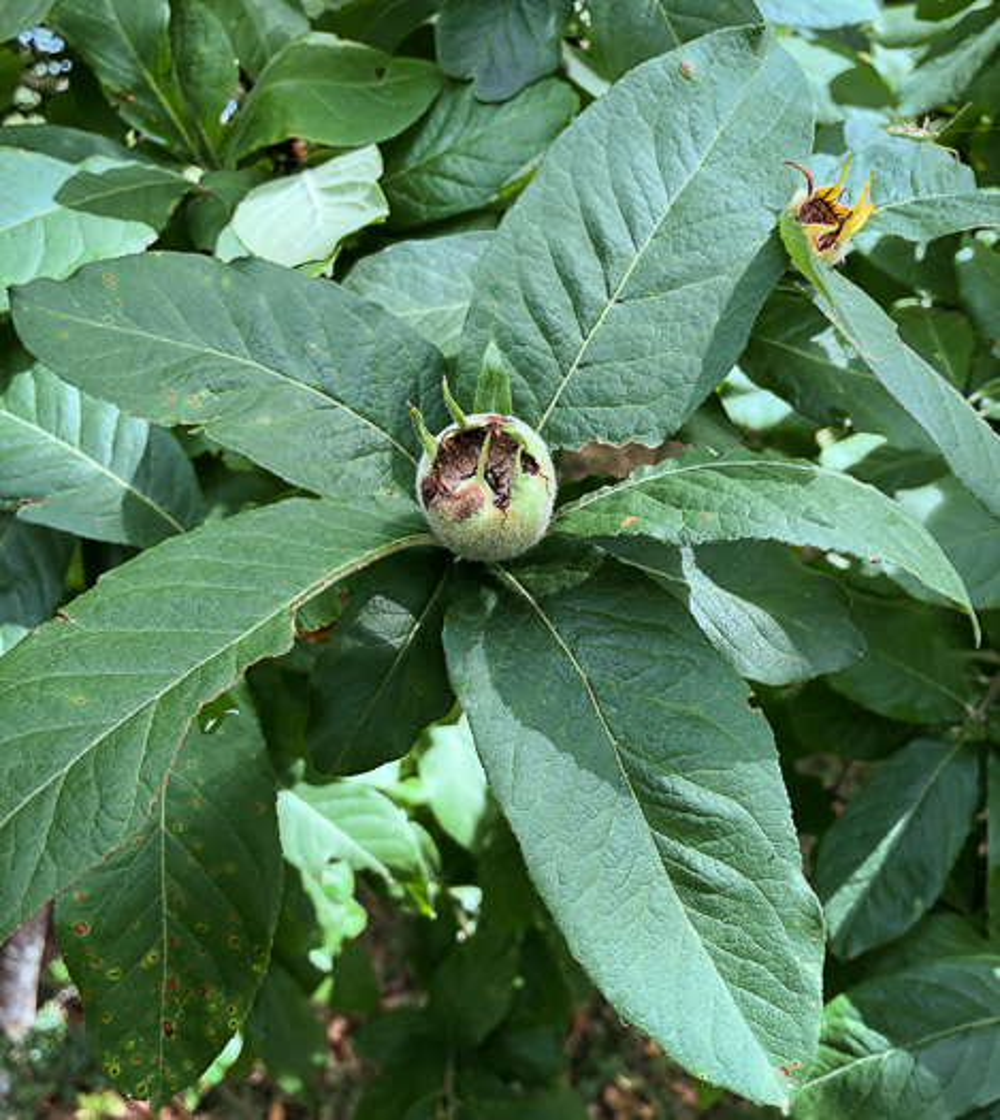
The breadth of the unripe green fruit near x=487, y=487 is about 30 mm.
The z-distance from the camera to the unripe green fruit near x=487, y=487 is 322 mm.
